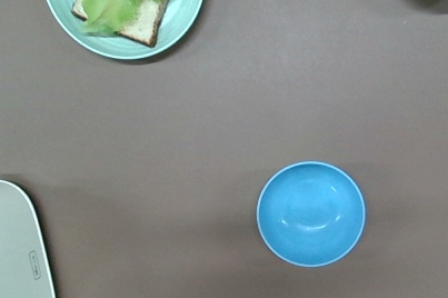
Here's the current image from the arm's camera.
Would you be wrong to say the blue bowl at pixel [310, 204] is in neither the centre nor the right of the picture?
Answer: yes
If we cropped this photo down to only its left half, would the blue bowl at pixel [310, 204] still be in it?
Answer: no
